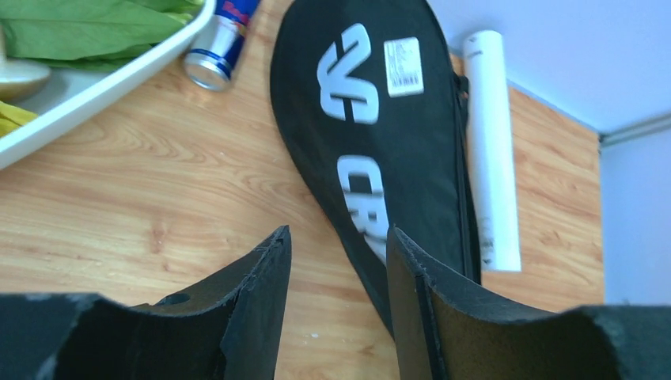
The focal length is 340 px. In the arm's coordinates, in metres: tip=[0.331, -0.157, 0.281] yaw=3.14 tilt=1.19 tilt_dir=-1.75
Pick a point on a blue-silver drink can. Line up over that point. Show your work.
Blue-silver drink can: at (213, 55)
Spot straight below the gripper: (239, 264)
Gap right in the image ≈ -0.055 m
Gap up in the image ≈ 0.218 m
Image right, in the arm's axes = (cos(yaw), sin(yaw)) = (cos(3.14), sin(3.14)) = (-1.000, 0.002)
Image up, in the arm's axes = (-sin(yaw), cos(yaw)) = (-0.002, -1.000)
Move = gap right × image right + gap up × image up = -0.055 × (-1.000, 0.002) + 0.218 × (-0.002, -1.000) = (0.055, -0.218) m
Goal = tip + move = (0.331, -0.157) + (0.055, -0.218) = (0.386, -0.375) m
Distance to move = √(0.055² + (-0.218)²) = 0.225 m
Lined up before the move (within 0.02 m)? 0.225 ≥ 0.02, so no
